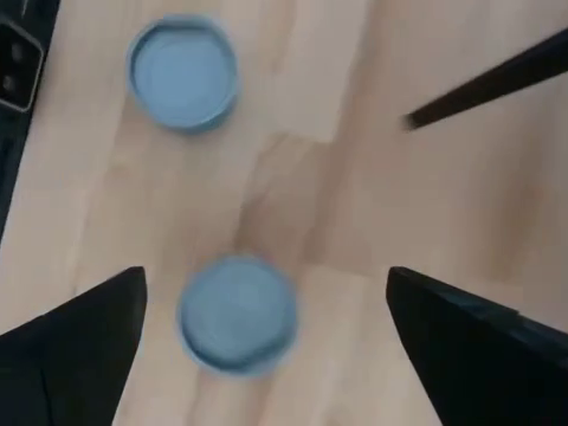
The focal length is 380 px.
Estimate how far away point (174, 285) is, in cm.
25.6
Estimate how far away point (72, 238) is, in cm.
25.4
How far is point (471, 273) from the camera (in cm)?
25.8
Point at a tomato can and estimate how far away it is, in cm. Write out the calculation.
Location: (237, 314)
Edges: (176, 315), (297, 315)
Size in pixels = 297 − 176 = 121 px
Physical size ≈ 6.4 cm
Distance from the camera = focal length × physical size ÷ size in pixels = 380 × 6.4 ÷ 121 = 20.1 cm
